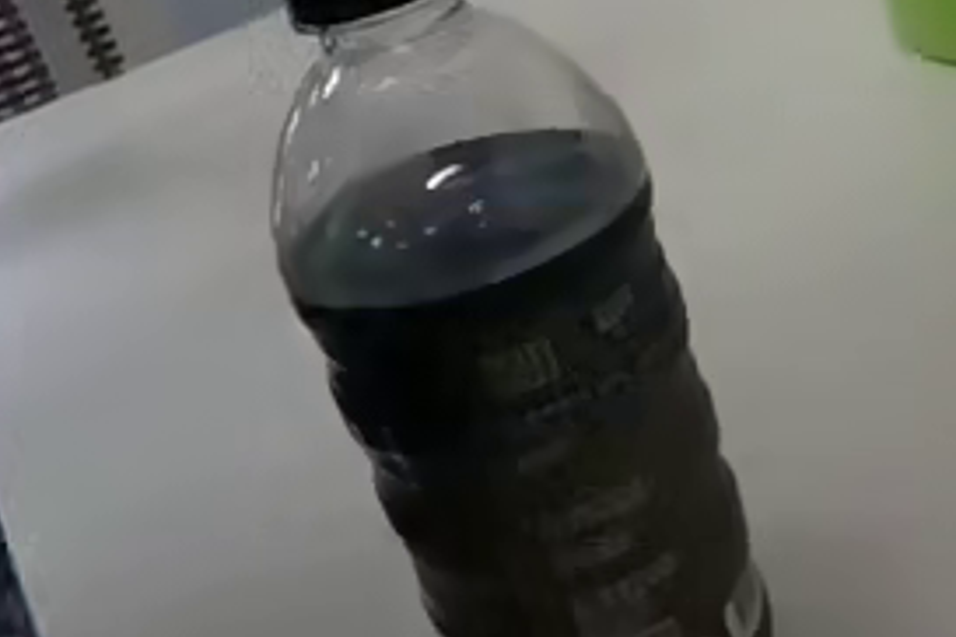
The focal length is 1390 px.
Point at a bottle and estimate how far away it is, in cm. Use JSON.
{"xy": [481, 267], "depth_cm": 22.4}
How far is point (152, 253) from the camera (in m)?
0.608
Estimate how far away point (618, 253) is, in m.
0.236
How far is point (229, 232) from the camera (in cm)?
60.6
